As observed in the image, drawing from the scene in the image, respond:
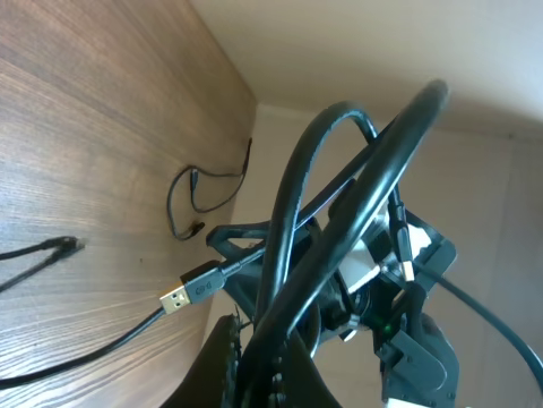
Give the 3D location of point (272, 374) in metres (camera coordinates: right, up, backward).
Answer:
(0.000, -0.038, -0.081)

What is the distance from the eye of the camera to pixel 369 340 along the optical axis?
0.894 metres

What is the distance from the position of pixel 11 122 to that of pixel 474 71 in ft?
2.267

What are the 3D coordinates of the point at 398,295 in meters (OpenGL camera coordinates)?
(0.116, -0.083, -0.340)

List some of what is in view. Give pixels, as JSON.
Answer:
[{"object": "gold USB plug", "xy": [177, 300]}]

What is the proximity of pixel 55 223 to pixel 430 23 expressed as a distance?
0.576 meters

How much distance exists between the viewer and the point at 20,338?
1.336ft

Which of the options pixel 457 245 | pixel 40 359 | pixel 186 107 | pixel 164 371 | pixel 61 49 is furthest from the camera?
pixel 457 245

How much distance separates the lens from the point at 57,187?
0.416 m

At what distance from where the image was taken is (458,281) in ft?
2.846

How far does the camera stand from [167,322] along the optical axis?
0.763 m

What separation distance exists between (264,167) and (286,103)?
0.179m

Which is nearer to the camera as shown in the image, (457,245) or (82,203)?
(82,203)

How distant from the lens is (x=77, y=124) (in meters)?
0.425

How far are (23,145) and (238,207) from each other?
0.680 m

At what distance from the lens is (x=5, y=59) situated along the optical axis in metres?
0.327

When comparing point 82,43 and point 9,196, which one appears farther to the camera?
point 82,43

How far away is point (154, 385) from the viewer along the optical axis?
761 millimetres
